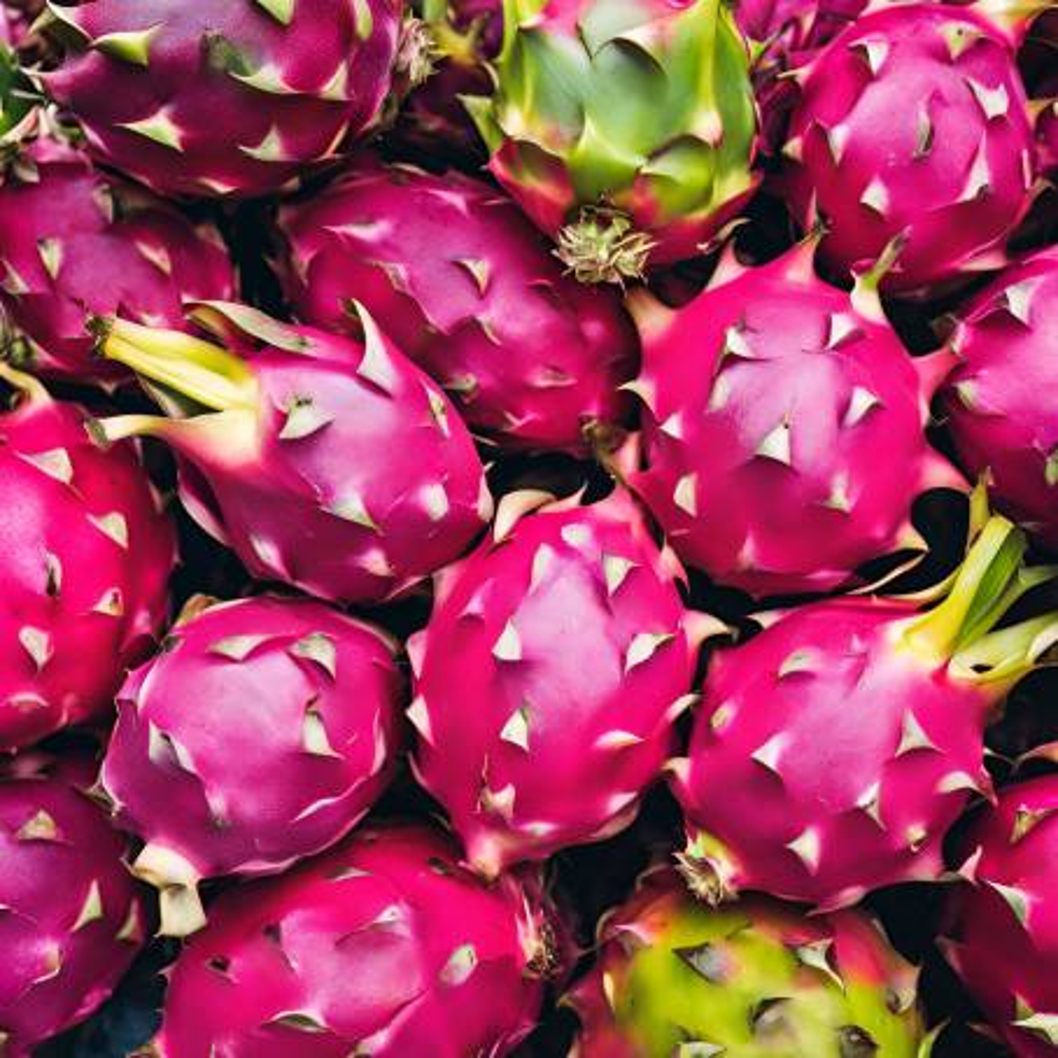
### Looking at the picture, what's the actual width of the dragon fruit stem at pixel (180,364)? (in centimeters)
roughly 1.7 cm

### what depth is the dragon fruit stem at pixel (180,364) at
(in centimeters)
68.0 cm or so.

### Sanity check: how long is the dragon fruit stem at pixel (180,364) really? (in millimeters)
It measures roughly 54 mm.

